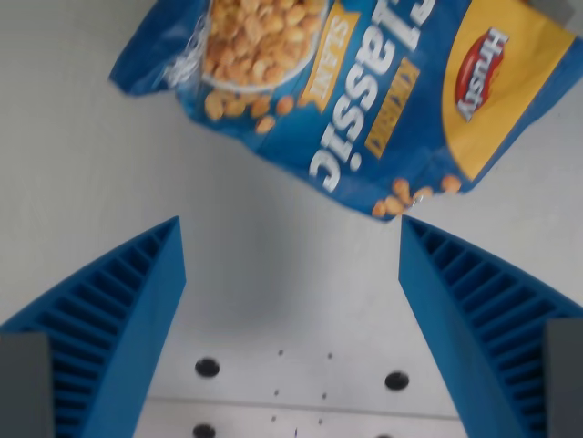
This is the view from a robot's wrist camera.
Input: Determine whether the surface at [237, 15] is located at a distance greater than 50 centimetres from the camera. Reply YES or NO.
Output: NO.
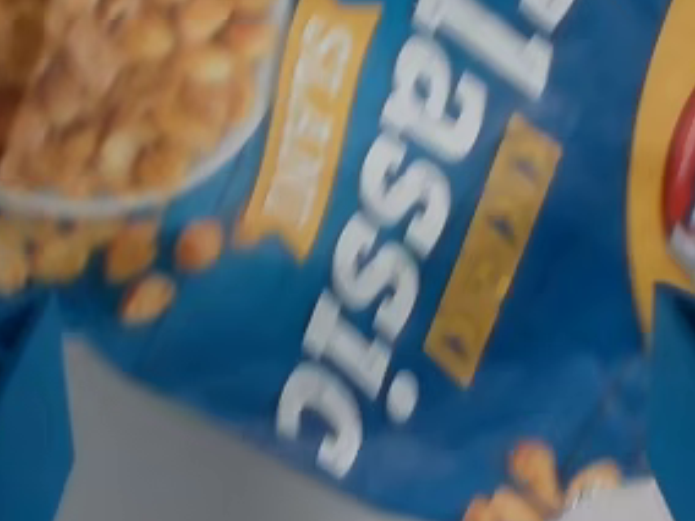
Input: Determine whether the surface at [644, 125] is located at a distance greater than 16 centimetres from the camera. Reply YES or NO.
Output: YES.
